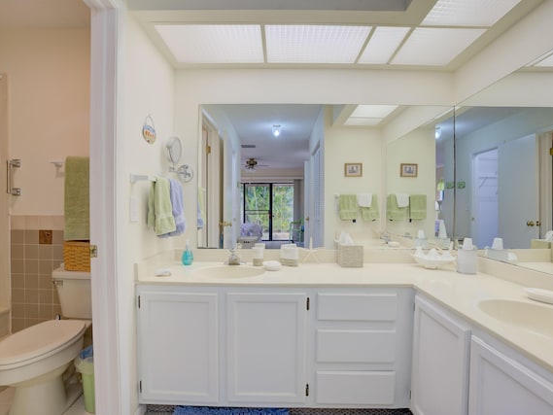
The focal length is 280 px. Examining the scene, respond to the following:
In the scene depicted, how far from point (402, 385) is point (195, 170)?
76.8 inches

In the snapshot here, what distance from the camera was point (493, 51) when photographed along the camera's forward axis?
1.76 meters

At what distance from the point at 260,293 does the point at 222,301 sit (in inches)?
8.9

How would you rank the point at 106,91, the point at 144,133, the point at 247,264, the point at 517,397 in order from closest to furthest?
1. the point at 517,397
2. the point at 106,91
3. the point at 144,133
4. the point at 247,264

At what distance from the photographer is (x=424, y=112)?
84.5 inches

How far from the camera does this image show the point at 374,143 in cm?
220

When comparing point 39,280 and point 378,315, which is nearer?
point 378,315

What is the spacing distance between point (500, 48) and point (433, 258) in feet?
4.51

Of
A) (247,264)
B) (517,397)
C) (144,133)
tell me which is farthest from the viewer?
(247,264)

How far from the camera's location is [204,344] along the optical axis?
1621 millimetres

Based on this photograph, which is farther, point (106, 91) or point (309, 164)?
point (309, 164)

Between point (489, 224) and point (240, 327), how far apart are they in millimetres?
1664

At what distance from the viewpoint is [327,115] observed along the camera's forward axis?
7.10 feet

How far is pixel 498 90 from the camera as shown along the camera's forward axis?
171 cm

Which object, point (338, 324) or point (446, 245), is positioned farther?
point (446, 245)

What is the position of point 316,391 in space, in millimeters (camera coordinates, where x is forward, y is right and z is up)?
(1616, 230, -1056)

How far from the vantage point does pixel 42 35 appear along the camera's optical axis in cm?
211

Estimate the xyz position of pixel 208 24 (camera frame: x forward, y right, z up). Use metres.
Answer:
(1.67, -0.40, 1.08)

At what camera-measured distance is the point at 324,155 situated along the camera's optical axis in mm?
2225

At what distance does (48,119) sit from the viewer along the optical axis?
2125 mm

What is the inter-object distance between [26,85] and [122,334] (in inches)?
79.6

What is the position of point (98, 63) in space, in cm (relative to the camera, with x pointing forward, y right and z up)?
(141, -88, 71)

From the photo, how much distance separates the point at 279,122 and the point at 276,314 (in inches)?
59.2
